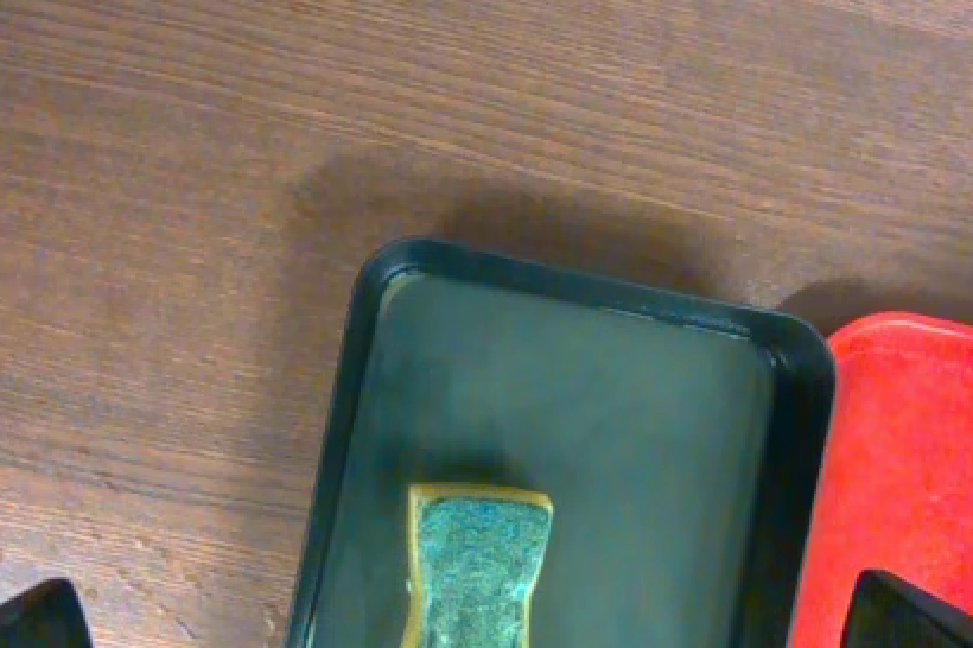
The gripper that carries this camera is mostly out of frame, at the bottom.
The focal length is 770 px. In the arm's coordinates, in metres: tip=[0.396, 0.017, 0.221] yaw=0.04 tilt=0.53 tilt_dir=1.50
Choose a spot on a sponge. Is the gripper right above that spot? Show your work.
Sponge: pixel (478, 525)
Where the gripper would land: (435, 467)
Gap right in the picture ≈ 0.016 m
Gap up in the picture ≈ -0.021 m
Picture right, in the arm's axes = (cos(yaw), sin(yaw)) = (cos(0.04), sin(0.04)) = (0.999, 0.040)
Picture up, in the arm's axes = (-sin(yaw), cos(yaw)) = (-0.040, 0.999)
Move = gap right × picture right + gap up × picture up = 0.016 × (0.999, 0.040) + (-0.021) × (-0.040, 0.999) = (0.017, -0.020) m
Goal = tip + move = (0.396, 0.017) + (0.017, -0.020) = (0.413, -0.003) m
Distance to move = √(0.017² + (-0.020)²) = 0.026 m
Lined up (within 0.02 m)? 0.026 ≥ 0.02, so no
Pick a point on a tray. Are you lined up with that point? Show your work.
Tray: pixel (630, 399)
Where the gripper would land: (435, 467)
Gap right in the picture ≈ 0.083 m
Gap up in the picture ≈ 0.029 m
Picture right, in the arm's axes = (cos(yaw), sin(yaw)) = (cos(0.04), sin(0.04)) = (0.999, 0.040)
Picture up, in the arm's axes = (-sin(yaw), cos(yaw)) = (-0.040, 0.999)
Move = gap right × picture right + gap up × picture up = 0.083 × (0.999, 0.040) + 0.029 × (-0.040, 0.999) = (0.082, 0.032) m
Goal = tip + move = (0.396, 0.017) + (0.082, 0.032) = (0.478, 0.049) m
Distance to move = √(0.082² + 0.032²) = 0.088 m
Lined up (within 0.02 m)? 0.088 ≥ 0.02, so no
